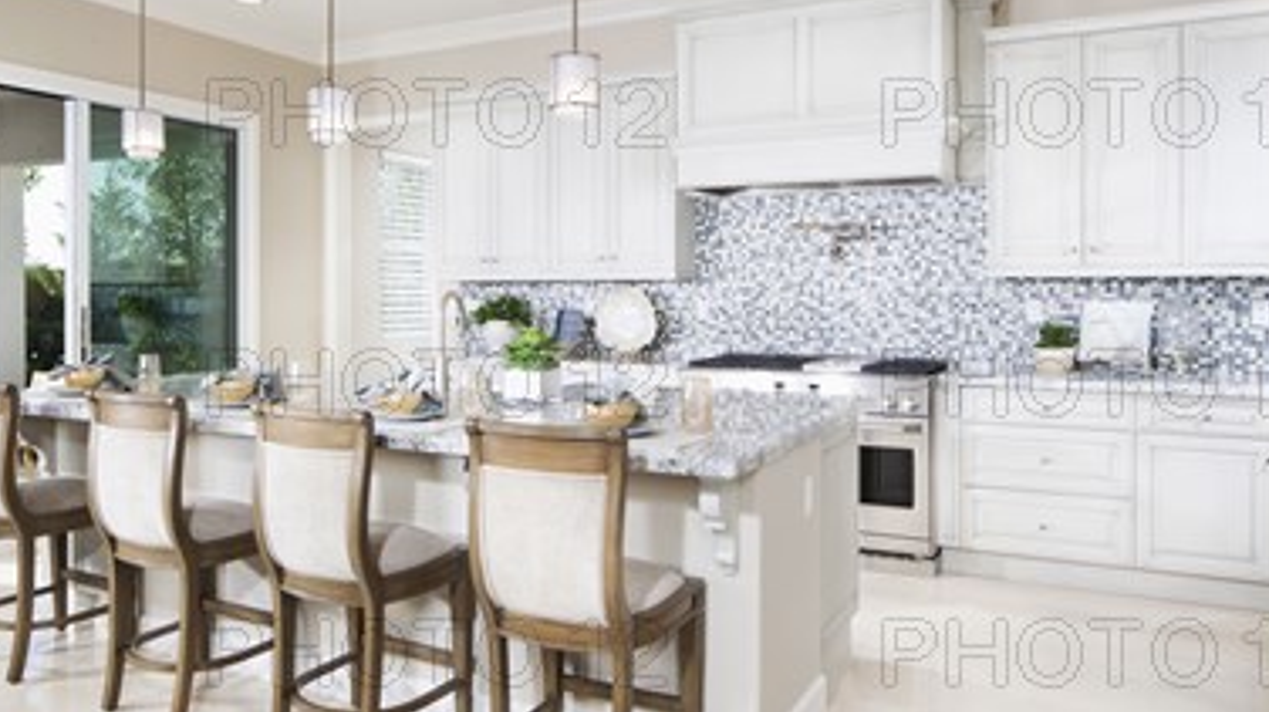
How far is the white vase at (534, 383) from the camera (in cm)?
325.5
